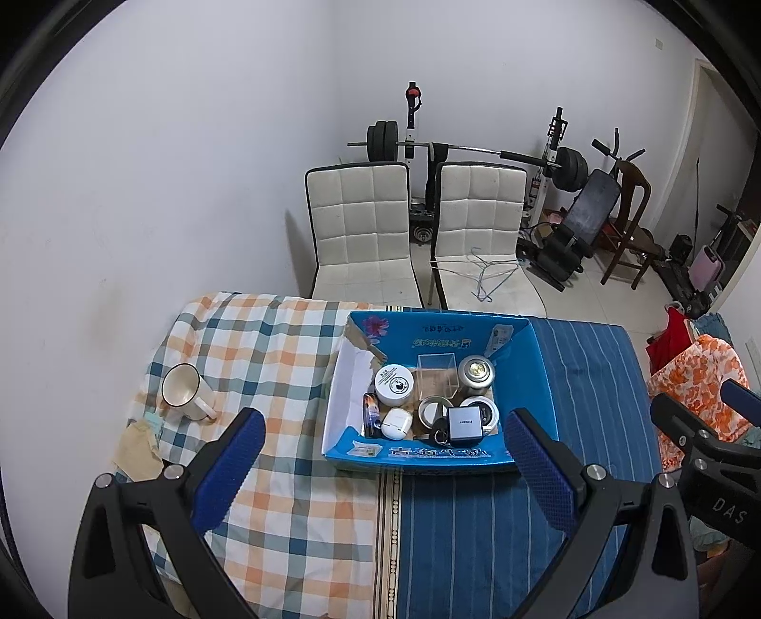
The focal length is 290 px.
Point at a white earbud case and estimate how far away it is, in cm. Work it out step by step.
Location: (396, 423)
Edge pixels: (389, 439), (404, 409)
Size in pixels = √((404 − 389)² + (439 − 409)²) = 34 px
True size ≈ 5.7 cm
Depth = focal length × true size ÷ size in pixels = 290 × 5.7 ÷ 34 = 48.6 cm
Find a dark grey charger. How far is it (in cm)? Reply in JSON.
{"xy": [465, 423], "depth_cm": 43.0}
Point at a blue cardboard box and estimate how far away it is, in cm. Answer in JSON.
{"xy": [523, 343], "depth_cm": 48.7}
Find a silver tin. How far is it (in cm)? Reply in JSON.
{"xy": [476, 374], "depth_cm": 48.7}
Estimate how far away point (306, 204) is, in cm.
135.9
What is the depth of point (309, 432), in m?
0.486
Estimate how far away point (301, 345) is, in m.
0.602
